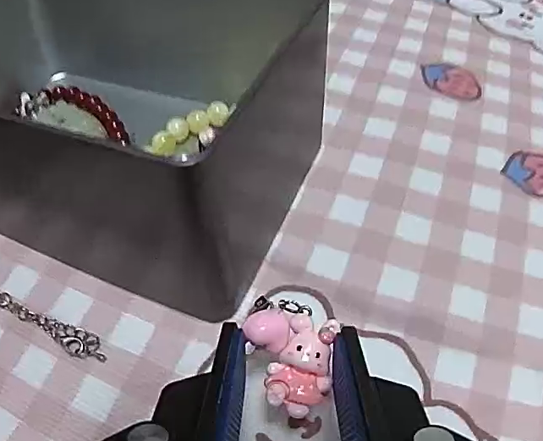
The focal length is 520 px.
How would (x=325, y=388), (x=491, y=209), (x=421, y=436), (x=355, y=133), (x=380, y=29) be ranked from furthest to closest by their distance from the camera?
1. (x=380, y=29)
2. (x=355, y=133)
3. (x=491, y=209)
4. (x=325, y=388)
5. (x=421, y=436)

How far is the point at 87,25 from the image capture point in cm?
21.2

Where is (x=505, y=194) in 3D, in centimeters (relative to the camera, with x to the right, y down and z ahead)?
(9.1, -1.0, 19.0)

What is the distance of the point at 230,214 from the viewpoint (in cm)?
13.0

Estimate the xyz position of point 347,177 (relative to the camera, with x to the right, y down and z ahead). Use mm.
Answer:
(29, -16, 197)

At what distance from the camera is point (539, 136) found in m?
0.211

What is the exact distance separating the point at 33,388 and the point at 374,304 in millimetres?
111

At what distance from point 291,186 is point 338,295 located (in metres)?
0.041

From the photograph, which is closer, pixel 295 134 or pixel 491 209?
pixel 295 134

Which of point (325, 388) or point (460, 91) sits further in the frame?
point (460, 91)

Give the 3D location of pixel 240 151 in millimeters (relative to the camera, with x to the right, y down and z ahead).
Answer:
(-7, -16, 123)

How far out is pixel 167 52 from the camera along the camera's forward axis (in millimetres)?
208

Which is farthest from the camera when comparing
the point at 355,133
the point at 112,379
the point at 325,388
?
the point at 355,133

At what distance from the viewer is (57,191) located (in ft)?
0.445

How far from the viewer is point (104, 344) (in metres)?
0.155

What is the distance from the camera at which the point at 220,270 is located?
13.9 cm

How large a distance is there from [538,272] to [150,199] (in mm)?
132

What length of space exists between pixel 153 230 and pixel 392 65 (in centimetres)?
16.5

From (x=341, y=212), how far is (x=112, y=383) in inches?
3.85

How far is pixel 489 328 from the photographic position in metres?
0.154

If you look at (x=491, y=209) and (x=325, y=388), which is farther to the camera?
(x=491, y=209)

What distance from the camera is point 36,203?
147 mm

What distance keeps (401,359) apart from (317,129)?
0.089 metres
